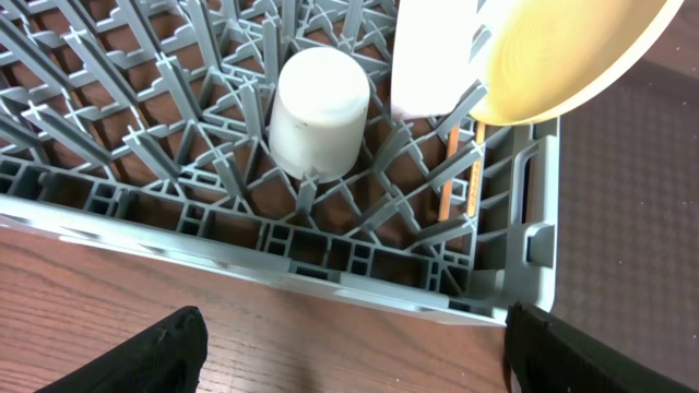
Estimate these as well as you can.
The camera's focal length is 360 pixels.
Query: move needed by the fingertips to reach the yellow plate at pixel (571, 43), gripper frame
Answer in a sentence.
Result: Expressed in the hand's own frame, the displacement to the yellow plate is 15.7 cm right, 6.1 cm up and 20.4 cm forward.
